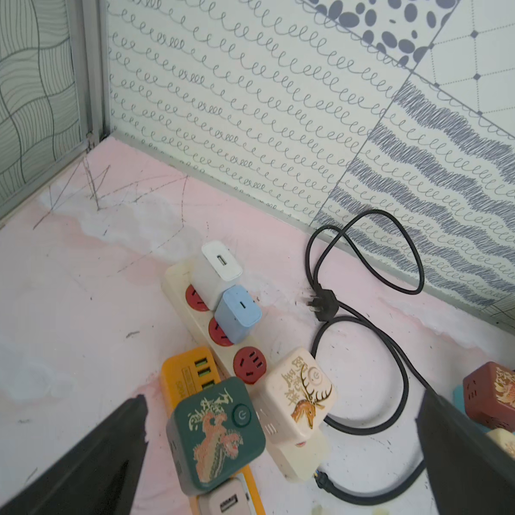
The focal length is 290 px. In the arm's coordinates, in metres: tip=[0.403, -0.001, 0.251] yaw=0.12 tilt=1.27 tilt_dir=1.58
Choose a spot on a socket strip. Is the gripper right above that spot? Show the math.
Socket strip: pixel (175, 280)
Where the gripper would land: (208, 486)
Gap right in the picture ≈ -0.064 m
Gap up in the picture ≈ 0.182 m
Picture right, in the arm's axes = (cos(yaw), sin(yaw)) = (cos(0.12), sin(0.12)) = (0.993, 0.120)
Picture up, in the arm's axes = (-sin(yaw), cos(yaw)) = (-0.120, 0.993)
Move = gap right * picture right + gap up * picture up = -0.064 * (0.993, 0.120) + 0.182 * (-0.120, 0.993) = (-0.085, 0.173) m
Goal = tip + move = (0.403, -0.001) + (-0.085, 0.173) = (0.318, 0.172) m
Length of the move = sqrt((-0.085)^2 + 0.173^2) = 0.193 m
Lined up (within 0.02 m)? 0.193 >= 0.02, so no
